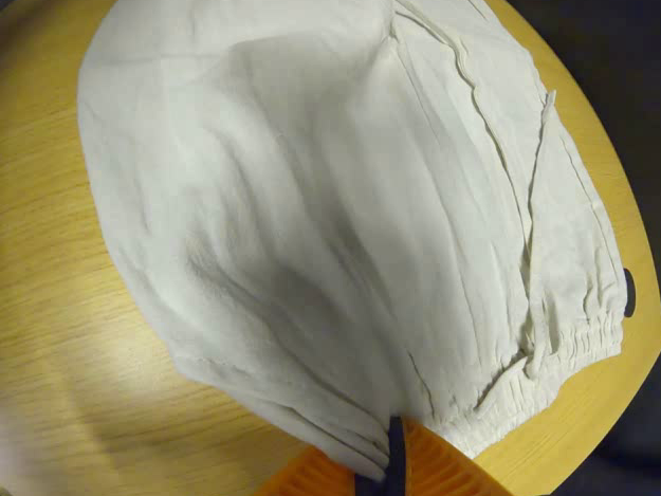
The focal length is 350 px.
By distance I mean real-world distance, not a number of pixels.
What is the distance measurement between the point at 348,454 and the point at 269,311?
68 mm

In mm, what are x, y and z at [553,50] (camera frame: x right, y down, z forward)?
(308, -343, 334)

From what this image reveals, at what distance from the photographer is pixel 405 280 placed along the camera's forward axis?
153 mm

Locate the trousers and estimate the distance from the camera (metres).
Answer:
[331, 188], 0.151 metres

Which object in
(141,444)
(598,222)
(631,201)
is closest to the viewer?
(141,444)

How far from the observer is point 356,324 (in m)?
0.137

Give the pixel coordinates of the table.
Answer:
(13, 306)

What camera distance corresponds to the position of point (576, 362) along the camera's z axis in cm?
17.9

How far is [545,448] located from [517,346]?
0.359ft

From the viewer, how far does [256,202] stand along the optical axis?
13.6cm

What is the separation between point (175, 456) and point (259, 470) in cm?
3.6

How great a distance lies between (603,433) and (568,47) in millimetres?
551

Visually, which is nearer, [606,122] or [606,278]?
[606,278]

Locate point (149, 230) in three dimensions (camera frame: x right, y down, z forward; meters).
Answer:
(-0.072, -0.009, 0.120)

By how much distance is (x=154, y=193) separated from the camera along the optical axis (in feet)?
0.408

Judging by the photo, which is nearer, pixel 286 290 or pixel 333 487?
pixel 333 487

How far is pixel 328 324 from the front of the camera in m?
0.133

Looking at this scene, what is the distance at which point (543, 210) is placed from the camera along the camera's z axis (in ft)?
0.689

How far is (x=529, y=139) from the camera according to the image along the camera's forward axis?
23.3cm
